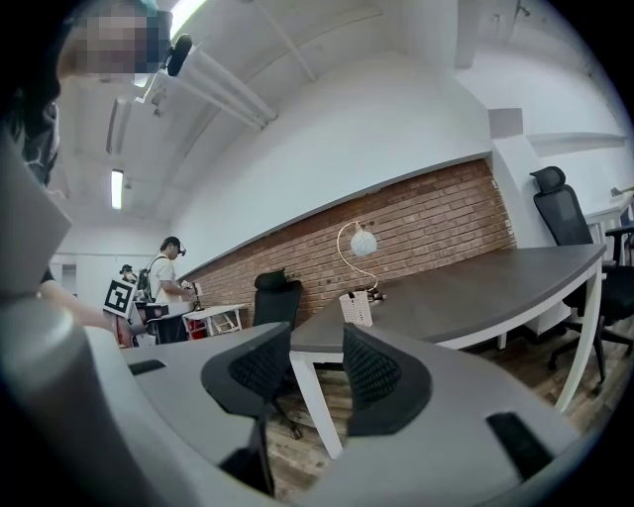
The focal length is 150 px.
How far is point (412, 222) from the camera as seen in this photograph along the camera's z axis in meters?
0.958

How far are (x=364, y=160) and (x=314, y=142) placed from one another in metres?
0.527

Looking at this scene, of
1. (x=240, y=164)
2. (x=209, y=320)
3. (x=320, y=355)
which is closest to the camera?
(x=320, y=355)

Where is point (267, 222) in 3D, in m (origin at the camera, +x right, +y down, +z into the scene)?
(-0.470, -0.276, 1.390)

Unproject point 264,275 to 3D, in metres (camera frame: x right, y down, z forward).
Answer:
(-0.473, 0.228, 1.319)

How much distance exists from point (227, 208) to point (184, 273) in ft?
6.640

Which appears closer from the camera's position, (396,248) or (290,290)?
(396,248)

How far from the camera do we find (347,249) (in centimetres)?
117.0

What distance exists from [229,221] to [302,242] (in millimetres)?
1059

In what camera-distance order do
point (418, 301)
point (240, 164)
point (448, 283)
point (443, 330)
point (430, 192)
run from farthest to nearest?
point (240, 164), point (430, 192), point (448, 283), point (418, 301), point (443, 330)

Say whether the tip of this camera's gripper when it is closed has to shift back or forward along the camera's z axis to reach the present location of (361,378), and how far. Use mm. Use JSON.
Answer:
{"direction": "back", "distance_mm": 27}

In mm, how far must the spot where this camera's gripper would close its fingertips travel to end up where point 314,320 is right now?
538

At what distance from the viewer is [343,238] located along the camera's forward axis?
1187 millimetres

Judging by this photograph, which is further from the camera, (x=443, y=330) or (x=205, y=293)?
(x=205, y=293)

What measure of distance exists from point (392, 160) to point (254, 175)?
1.412 metres

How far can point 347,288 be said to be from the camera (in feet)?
3.792

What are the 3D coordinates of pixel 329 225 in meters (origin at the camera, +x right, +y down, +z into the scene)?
(0.107, -0.216, 1.243)

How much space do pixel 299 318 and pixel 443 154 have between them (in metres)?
1.764

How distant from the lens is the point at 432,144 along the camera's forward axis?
29.84 inches

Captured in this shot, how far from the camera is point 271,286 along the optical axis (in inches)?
50.32

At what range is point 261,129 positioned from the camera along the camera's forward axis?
153.2 cm

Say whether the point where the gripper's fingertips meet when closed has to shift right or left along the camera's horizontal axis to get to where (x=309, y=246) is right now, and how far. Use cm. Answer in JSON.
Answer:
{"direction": "left", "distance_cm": 5.7}

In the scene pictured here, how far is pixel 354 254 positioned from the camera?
45.05 inches

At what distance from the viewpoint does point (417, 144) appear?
2.643 feet

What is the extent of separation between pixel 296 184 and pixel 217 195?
143.8 cm

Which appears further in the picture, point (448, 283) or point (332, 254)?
point (332, 254)

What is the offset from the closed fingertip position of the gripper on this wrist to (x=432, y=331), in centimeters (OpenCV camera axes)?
(28.6, 14.1, 17.5)
